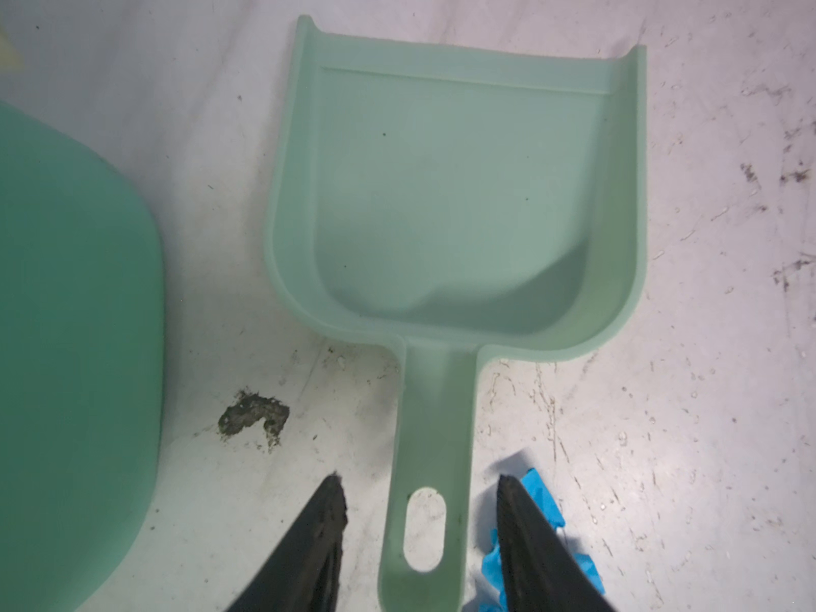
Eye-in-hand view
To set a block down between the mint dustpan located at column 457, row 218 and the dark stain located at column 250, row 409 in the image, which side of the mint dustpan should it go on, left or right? Left
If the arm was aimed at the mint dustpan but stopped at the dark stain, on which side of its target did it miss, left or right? Left
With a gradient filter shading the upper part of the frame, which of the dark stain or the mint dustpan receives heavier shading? The mint dustpan
